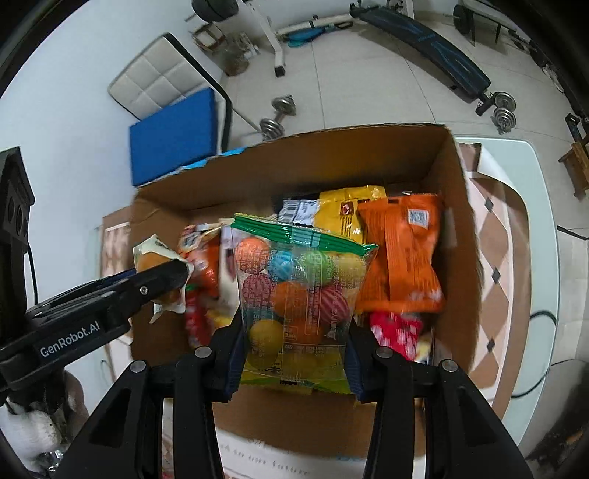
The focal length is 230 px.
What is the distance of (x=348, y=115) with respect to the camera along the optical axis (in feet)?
3.31

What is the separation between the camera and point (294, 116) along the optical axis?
113.2 cm

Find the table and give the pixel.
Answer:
(534, 206)

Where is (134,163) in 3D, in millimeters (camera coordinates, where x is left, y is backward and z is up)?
(689, -755, 381)

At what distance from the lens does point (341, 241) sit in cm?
9.5

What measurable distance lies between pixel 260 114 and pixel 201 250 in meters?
1.30

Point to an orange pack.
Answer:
(403, 254)

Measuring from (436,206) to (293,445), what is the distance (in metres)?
0.27

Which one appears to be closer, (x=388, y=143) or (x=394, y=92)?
(x=388, y=143)

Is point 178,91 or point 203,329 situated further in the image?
point 178,91

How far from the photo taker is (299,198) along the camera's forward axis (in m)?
0.25

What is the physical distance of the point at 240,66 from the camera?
135.7 centimetres

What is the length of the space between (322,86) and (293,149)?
1.29 meters

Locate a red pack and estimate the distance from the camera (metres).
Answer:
(396, 332), 0.179 metres

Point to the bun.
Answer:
(155, 262)

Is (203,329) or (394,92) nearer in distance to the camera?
(203,329)

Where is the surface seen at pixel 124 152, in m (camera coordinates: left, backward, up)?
(0.743, -0.728, 0.433)

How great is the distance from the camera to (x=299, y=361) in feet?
0.33

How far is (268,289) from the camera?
0.10m

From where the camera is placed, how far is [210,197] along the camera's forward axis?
0.852 feet
